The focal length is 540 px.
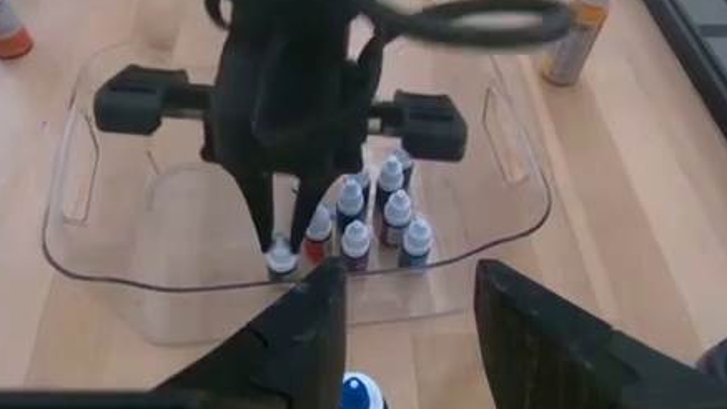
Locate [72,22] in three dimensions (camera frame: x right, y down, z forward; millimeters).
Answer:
(-283, -177, 521)

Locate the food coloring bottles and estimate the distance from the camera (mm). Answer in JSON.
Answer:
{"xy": [360, 225], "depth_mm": 345}

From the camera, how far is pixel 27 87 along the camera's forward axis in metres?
0.46

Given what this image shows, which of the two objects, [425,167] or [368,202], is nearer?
[368,202]

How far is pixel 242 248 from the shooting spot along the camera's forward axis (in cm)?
37.7

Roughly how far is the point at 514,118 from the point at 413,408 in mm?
266

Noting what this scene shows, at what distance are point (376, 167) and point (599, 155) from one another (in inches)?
7.41

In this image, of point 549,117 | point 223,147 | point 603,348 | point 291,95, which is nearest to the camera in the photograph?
point 603,348

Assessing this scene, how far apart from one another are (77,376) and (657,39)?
0.59 m

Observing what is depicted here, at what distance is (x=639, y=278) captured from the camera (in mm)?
381

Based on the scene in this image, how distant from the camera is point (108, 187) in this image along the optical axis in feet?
1.32

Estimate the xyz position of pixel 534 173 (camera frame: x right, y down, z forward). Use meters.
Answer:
(0.137, -0.025, 0.435)

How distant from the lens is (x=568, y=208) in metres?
0.42

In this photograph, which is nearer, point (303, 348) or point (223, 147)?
point (303, 348)

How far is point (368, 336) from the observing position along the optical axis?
1.125ft

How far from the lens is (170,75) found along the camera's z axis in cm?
28.2

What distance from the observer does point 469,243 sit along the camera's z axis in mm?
391

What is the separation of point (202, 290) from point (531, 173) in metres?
0.27
